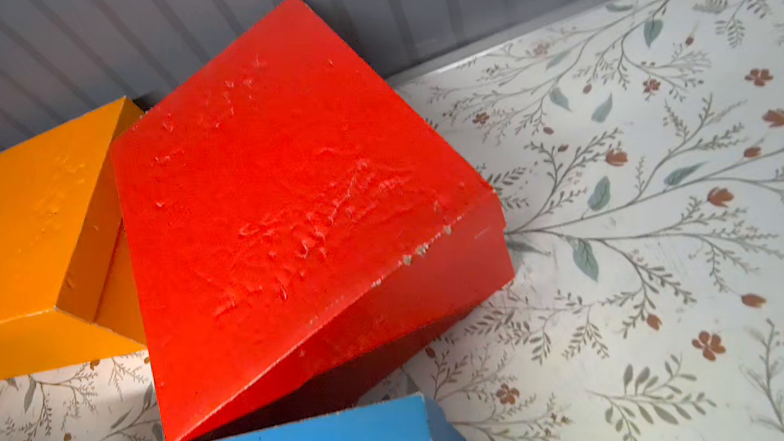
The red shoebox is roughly 0.246 metres across.
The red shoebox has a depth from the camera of 0.315 metres.
